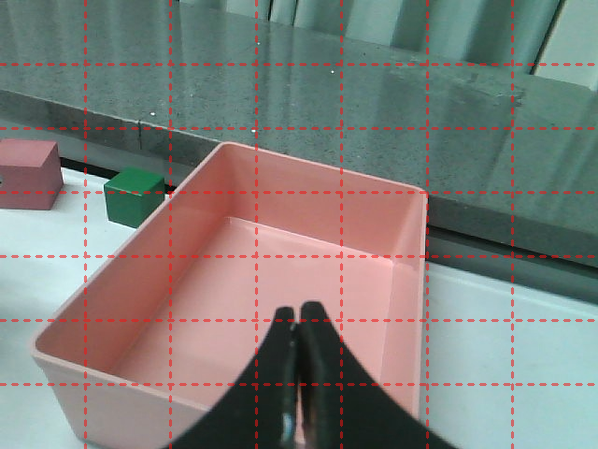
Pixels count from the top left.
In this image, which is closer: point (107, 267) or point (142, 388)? Point (142, 388)
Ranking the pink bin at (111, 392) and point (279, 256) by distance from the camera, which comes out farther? Point (279, 256)
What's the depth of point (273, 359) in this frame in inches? 3.4 inches
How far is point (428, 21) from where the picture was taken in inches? 41.8 inches
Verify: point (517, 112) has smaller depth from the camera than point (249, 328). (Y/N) N
